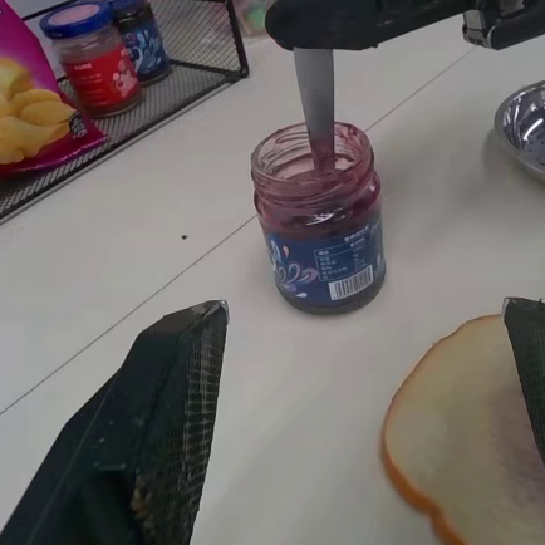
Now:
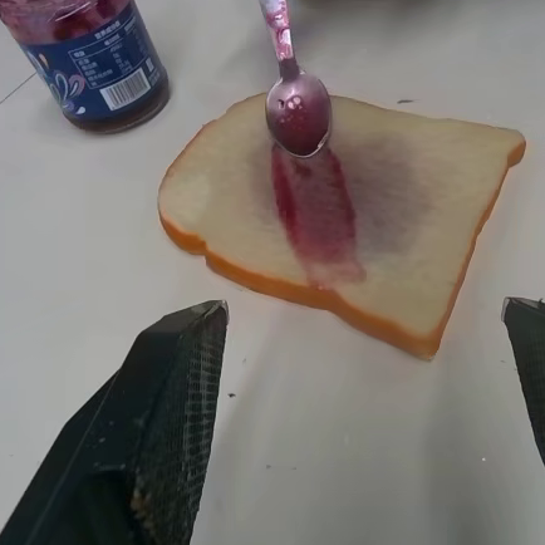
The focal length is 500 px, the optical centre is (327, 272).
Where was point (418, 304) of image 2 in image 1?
out of view
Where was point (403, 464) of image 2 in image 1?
out of view
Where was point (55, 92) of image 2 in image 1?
[282, 273]
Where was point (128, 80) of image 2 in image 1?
[357, 276]
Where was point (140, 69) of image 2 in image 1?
[370, 265]
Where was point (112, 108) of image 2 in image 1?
[333, 298]
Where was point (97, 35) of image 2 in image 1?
[346, 239]
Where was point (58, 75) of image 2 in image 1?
[293, 265]
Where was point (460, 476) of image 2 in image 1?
out of view
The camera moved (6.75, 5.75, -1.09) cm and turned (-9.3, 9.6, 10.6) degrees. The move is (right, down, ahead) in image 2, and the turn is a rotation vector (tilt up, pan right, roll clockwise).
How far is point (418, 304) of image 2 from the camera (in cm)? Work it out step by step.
Match in image 1: out of view, so can't triangulate
Depth by eye ≈ 16.2 cm
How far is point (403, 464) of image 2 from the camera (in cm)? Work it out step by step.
Match in image 1: out of view, so can't triangulate
Depth by eye ≈ 14.6 cm
